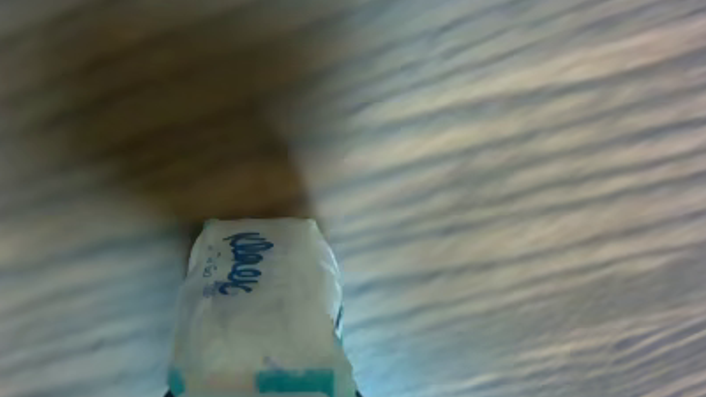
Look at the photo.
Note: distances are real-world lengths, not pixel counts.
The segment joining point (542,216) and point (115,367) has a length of 10 cm.
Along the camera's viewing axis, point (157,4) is 10 cm out.
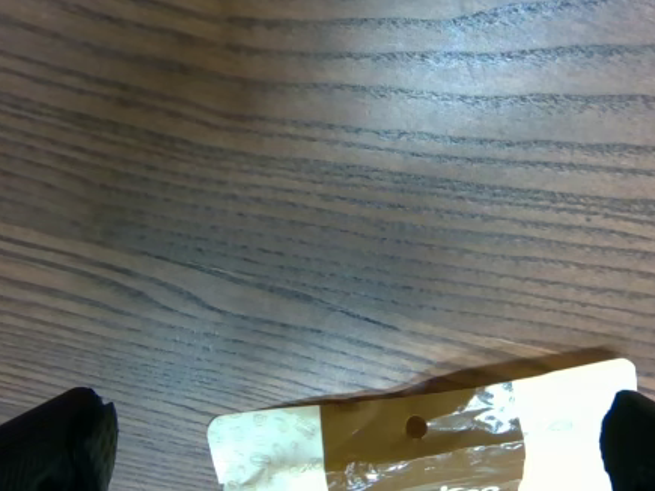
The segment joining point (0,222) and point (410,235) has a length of 13 cm.
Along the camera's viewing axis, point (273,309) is 17 cm out.
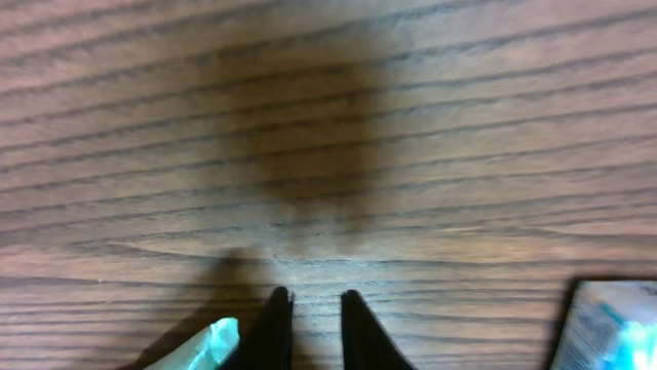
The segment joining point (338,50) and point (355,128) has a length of 2 cm.
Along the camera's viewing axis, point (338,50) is 9 cm out.
